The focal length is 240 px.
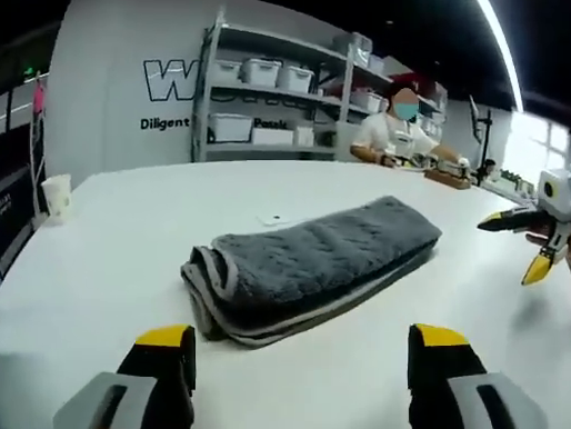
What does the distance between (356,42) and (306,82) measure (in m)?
1.023

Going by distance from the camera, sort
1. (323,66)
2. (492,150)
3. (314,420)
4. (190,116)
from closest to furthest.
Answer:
(314,420) → (190,116) → (323,66) → (492,150)

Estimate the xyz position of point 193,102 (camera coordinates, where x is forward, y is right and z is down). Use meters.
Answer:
(2.159, -0.979, -1.182)

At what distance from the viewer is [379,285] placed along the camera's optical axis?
9.88 inches

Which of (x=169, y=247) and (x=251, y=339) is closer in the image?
(x=251, y=339)

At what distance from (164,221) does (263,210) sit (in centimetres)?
18.4

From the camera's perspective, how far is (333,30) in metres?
2.578

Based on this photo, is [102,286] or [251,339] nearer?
[251,339]

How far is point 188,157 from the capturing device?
2338 millimetres

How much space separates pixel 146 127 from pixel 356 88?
2852 millimetres

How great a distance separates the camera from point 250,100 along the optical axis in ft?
8.155

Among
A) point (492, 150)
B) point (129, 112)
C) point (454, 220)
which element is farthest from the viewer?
point (492, 150)

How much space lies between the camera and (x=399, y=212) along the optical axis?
0.342m

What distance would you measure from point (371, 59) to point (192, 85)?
7.388 feet

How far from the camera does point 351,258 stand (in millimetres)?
228

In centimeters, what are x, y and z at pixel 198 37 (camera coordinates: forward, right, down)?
(186.1, -96.3, -190.0)

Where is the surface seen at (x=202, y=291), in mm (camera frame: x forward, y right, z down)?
(179, -69, 63)

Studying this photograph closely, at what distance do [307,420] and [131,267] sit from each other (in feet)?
0.802

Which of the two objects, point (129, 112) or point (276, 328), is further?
point (129, 112)

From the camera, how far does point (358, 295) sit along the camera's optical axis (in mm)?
216

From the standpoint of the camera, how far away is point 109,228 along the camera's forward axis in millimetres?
310

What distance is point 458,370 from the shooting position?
5.7cm

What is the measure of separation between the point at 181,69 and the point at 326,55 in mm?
1550
